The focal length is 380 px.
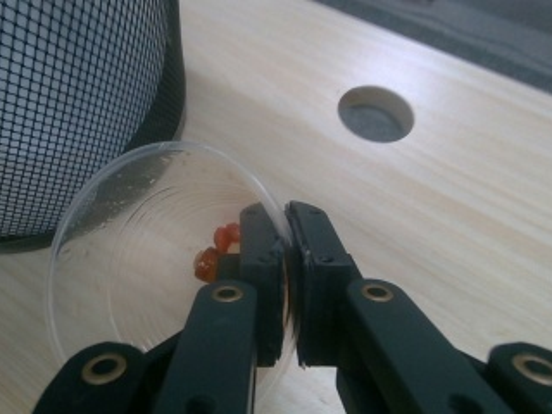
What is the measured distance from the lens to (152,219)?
0.510ft

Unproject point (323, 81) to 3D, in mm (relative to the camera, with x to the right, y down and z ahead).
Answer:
(32, -87, 264)

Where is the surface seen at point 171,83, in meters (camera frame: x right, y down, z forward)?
(-0.057, -0.067, 0.200)

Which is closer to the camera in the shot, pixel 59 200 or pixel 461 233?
pixel 59 200

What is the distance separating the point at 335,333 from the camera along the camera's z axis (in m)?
0.080

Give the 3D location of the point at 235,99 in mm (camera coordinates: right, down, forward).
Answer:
(-28, -72, 249)

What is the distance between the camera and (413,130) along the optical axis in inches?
9.80

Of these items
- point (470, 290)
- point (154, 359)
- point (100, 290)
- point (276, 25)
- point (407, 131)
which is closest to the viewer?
point (154, 359)

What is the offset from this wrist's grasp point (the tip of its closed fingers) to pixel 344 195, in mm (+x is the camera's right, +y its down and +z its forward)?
(40, -15, 107)

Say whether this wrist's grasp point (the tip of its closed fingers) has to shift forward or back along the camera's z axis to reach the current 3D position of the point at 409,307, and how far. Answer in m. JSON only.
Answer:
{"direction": "back", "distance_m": 0.044}

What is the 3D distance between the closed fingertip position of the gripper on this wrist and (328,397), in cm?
9.7

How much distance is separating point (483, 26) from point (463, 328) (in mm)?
1485

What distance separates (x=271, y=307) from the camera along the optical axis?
8.0 centimetres

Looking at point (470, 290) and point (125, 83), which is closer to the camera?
point (125, 83)

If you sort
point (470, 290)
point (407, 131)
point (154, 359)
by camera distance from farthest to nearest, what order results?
1. point (407, 131)
2. point (470, 290)
3. point (154, 359)

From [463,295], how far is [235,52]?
21.3 cm

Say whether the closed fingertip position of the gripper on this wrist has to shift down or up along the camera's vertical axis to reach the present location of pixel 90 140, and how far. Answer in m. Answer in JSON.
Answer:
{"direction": "up", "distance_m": 0.038}

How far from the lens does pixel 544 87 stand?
1.233 m

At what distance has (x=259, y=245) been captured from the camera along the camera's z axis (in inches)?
3.43

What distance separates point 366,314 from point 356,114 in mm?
213

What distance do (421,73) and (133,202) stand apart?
0.226m

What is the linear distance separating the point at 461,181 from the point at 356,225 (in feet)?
0.242

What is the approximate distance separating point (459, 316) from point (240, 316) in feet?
0.539

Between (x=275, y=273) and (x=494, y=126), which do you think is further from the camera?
(x=494, y=126)

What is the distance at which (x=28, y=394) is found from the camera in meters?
0.155

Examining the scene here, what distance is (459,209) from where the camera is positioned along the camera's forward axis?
0.223 metres

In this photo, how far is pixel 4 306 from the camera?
171 millimetres
